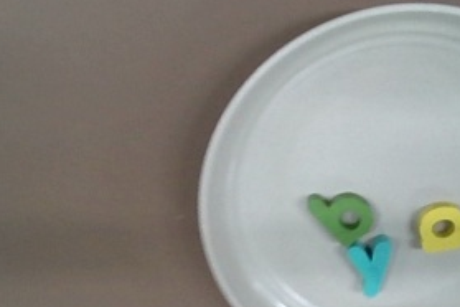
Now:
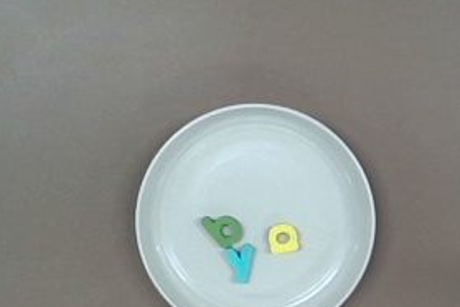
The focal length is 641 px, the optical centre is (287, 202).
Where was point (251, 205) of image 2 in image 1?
[390, 174]
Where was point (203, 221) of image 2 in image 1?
[310, 203]
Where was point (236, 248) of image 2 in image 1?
[365, 243]
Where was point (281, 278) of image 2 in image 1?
[434, 285]
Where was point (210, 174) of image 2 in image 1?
[321, 124]
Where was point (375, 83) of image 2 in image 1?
out of view
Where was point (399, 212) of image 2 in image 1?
out of view
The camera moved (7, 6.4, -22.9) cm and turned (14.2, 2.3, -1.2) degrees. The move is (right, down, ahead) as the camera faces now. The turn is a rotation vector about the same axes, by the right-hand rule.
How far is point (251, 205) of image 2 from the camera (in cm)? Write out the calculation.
Match in image 1: (390, 174)
Lens distortion: small
With the camera's turn undone = (390, 174) rotated by (-14.2, -2.3, 1.2) degrees = (364, 336)
Shift in y = 336 - 205 = 131 px
Pixels from centre = 336 - 202 = 134 px
Depth = (focal length × move down - pixels from centre × move ahead) / shift = (641 × 6.4 - 134 × (-22.9)) / 131 = (4102.4 - (-3068.6)) / 131 = 7171 / 131 = 54.7 cm
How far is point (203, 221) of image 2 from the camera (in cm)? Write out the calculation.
Match in image 1: (310, 203)
Lens distortion: small
With the camera's turn undone = (310, 203) rotated by (-14.2, -2.3, 1.2) degrees = (283, 365)
Shift in y = 365 - 221 = 144 px
Pixels from centre = 365 - 202 = 163 px
Depth = (focal length × move down - pixels from centre × move ahead) / shift = (641 × 6.4 - 163 × (-22.9)) / 144 = (4102.4 - (-3732.7)) / 144 = 7835.1 / 144 = 54.4 cm
